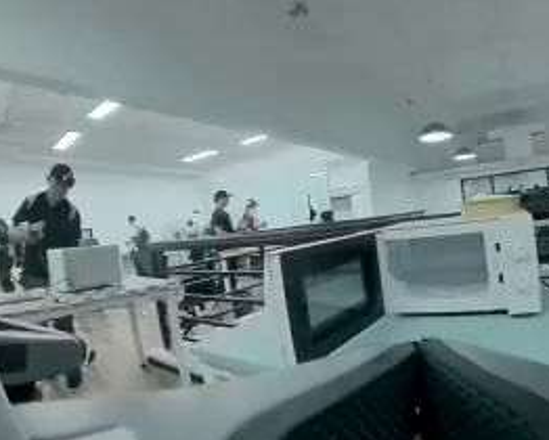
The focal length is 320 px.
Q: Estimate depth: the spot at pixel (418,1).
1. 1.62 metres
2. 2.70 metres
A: 2. 2.70 metres
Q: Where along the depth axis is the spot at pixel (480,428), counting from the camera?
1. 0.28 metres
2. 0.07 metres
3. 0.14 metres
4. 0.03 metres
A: 2. 0.07 metres
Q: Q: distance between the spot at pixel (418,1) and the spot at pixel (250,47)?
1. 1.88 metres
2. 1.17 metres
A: 1. 1.88 metres
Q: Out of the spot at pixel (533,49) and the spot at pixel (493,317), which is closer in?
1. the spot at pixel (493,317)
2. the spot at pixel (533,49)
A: 1. the spot at pixel (493,317)
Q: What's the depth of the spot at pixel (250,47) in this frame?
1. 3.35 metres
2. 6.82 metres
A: 1. 3.35 metres
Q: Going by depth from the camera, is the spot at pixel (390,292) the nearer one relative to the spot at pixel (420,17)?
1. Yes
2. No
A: 1. Yes
